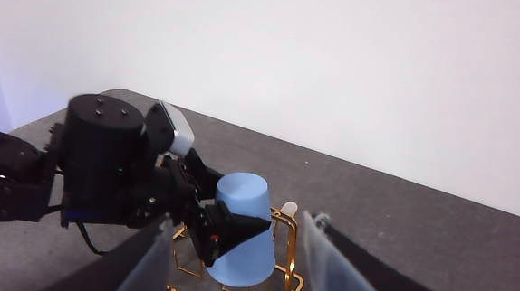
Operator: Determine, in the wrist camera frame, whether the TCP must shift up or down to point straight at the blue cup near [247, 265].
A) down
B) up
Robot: A
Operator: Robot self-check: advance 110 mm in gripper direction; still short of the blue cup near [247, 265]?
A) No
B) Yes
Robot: B
